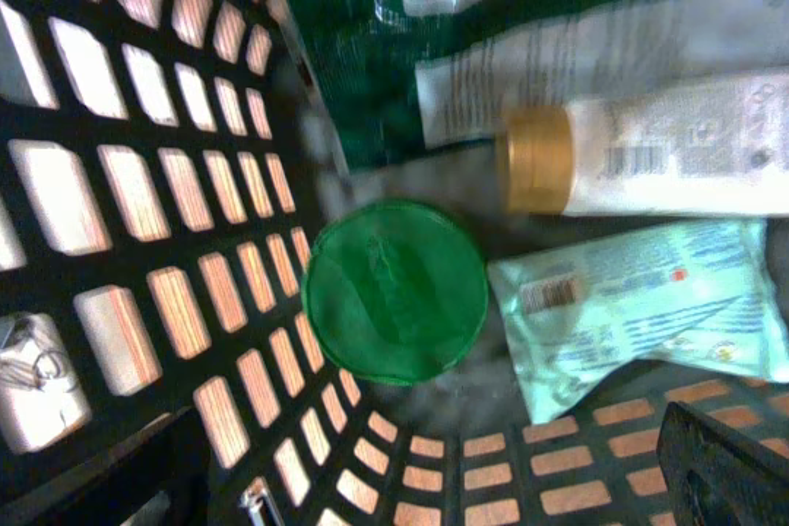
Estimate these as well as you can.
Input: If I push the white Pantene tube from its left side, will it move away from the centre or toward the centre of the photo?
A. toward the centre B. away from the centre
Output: B
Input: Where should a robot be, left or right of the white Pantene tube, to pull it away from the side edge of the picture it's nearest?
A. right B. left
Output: B
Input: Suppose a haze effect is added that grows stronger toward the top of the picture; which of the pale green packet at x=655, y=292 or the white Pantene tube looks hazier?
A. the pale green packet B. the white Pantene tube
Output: B
